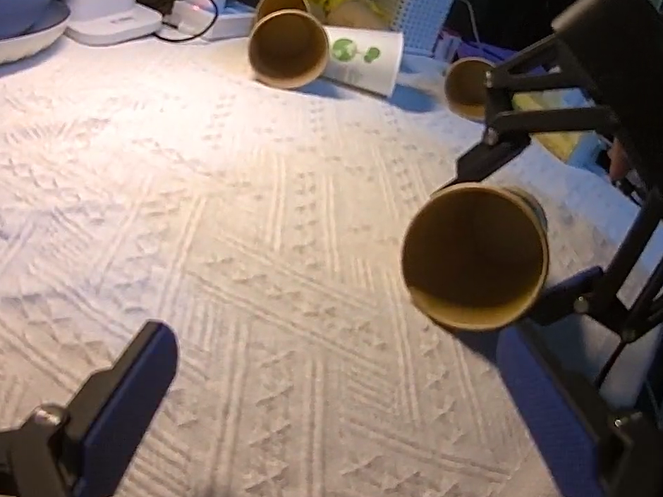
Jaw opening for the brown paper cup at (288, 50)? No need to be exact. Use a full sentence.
The true width of the brown paper cup at (288, 50) is 73 mm.

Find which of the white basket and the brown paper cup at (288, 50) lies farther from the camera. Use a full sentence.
Measured from the camera, the farther of the white basket and the brown paper cup at (288, 50) is the white basket.

